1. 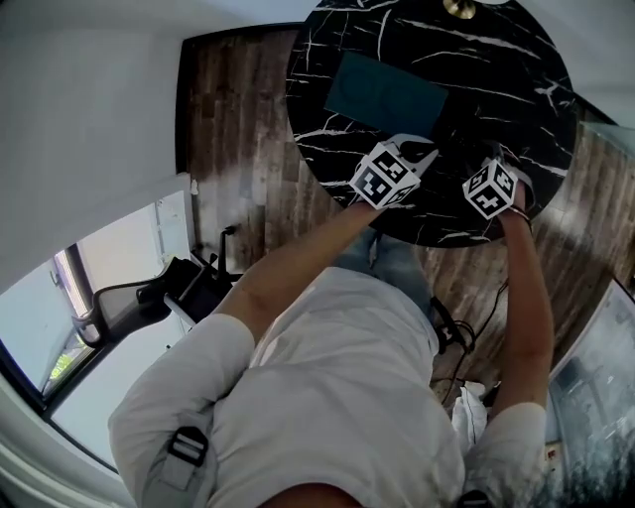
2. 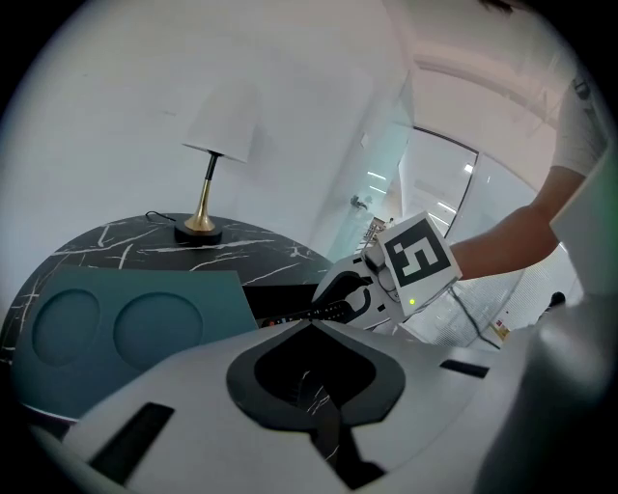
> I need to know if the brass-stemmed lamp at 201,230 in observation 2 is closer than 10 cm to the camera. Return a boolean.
False
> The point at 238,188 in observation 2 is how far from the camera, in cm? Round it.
Approximately 50 cm.
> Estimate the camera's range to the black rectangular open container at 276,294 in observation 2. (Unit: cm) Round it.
I'd say 23 cm.
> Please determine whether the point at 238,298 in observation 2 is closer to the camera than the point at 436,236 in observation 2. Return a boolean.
False
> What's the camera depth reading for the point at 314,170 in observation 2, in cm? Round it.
I'd estimate 71 cm.
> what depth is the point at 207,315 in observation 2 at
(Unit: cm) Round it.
Roughly 11 cm from the viewpoint.
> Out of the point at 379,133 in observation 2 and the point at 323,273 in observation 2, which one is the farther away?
The point at 379,133 in observation 2, by depth.
